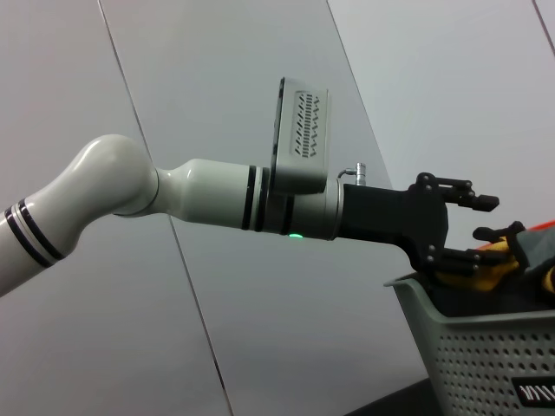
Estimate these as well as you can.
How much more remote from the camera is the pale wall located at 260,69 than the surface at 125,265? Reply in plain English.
How much farther the pale wall located at 260,69 is than the surface at 125,265 from the camera: 4.8 in.
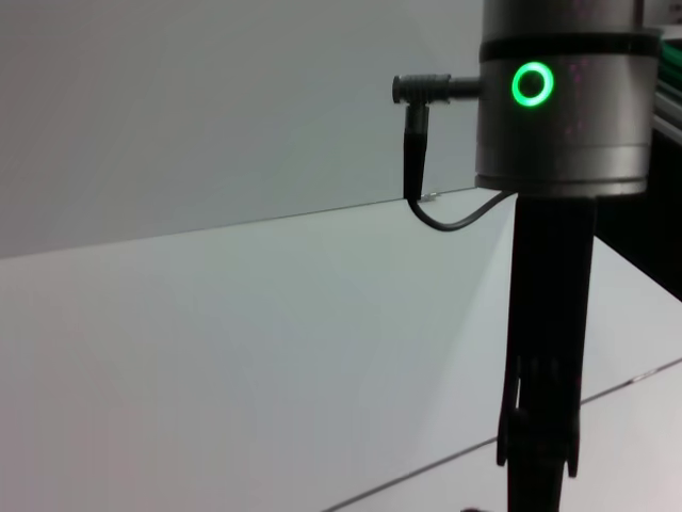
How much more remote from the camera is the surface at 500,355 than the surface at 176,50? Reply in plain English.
How much farther the surface at 500,355 is than the surface at 176,50 from the camera: 3.9 in.
